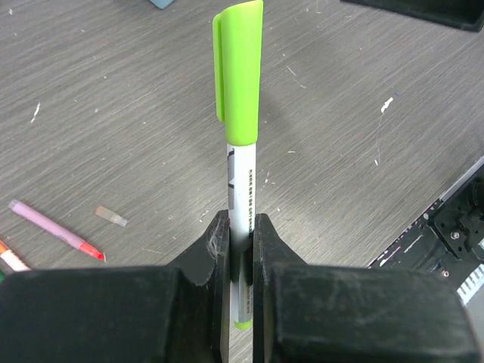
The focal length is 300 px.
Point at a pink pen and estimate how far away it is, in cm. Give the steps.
Location: (23, 209)
Endpoints: (10, 202), (104, 259)
Span in the image = √((104 − 10)² + (259 − 202)²) = 110 px
Physical span ≈ 10.7 cm
Distance = focal length × physical span / span in the image = 300 × 10.7 / 110 = 29.2 cm
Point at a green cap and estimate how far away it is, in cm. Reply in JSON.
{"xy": [237, 26], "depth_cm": 8.0}
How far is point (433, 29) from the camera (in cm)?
47.5
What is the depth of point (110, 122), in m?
0.334
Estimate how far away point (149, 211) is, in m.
0.327
